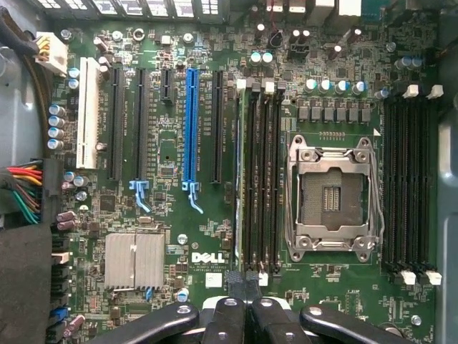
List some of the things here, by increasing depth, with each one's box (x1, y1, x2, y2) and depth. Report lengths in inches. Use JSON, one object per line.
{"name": "white expansion slot", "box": [76, 57, 99, 169], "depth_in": 8.7}
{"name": "cylindrical capacitor", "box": [93, 37, 108, 53], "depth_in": 8.7}
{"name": "blue expansion slot", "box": [182, 69, 203, 214], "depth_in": 8.7}
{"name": "cylindrical capacitor", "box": [47, 138, 64, 150], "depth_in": 8.7}
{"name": "cylindrical capacitor", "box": [48, 127, 64, 139], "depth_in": 8.7}
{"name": "cylindrical capacitor", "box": [73, 176, 89, 187], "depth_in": 8.7}
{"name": "cylindrical capacitor", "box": [48, 115, 65, 128], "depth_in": 8.7}
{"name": "black memory slot", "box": [108, 65, 125, 181], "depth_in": 8.7}
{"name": "cylindrical capacitor", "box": [49, 104, 66, 117], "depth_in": 8.7}
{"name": "cylindrical capacitor", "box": [57, 221, 76, 231], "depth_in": 8.8}
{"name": "cylindrical capacitor", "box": [56, 211, 76, 222], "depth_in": 8.8}
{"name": "cylindrical capacitor", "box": [255, 24, 265, 39], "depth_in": 8.8}
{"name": "black memory slot", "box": [132, 68, 150, 180], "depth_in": 8.8}
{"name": "cylindrical capacitor", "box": [328, 45, 342, 60], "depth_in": 8.9}
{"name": "cylindrical capacitor", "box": [250, 52, 261, 66], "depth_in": 8.9}
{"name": "cylindrical capacitor", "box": [75, 191, 88, 201], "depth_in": 9.0}
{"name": "cylindrical capacitor", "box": [318, 80, 331, 94], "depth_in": 9.0}
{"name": "cylindrical capacitor", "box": [351, 81, 366, 95], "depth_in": 9.0}
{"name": "black memory slot", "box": [210, 71, 224, 183], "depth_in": 9.0}
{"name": "cylindrical capacitor", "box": [394, 57, 412, 70], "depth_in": 9.1}

